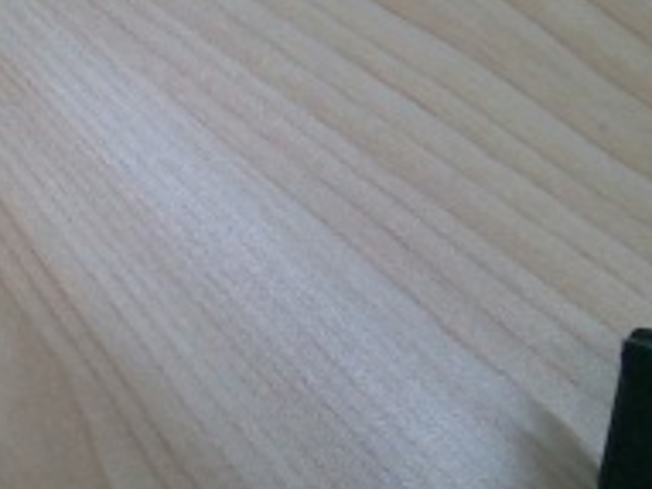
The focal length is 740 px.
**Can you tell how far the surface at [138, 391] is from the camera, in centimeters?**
9.7

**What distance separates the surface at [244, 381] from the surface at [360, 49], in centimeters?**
6.6

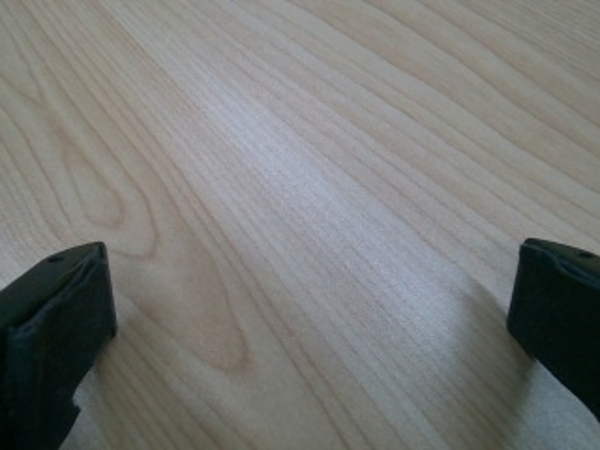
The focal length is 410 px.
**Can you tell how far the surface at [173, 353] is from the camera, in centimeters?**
9.1

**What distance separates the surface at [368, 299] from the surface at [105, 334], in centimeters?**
6.0

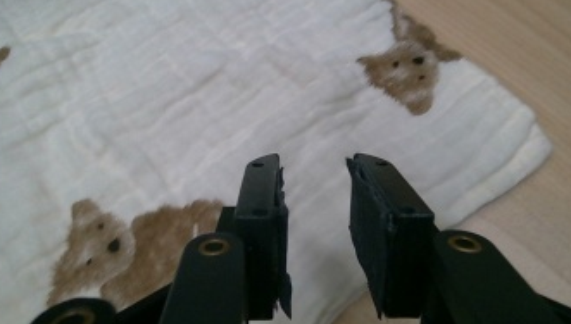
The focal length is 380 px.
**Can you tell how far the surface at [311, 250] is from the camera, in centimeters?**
13.7

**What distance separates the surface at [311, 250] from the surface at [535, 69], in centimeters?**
12.8

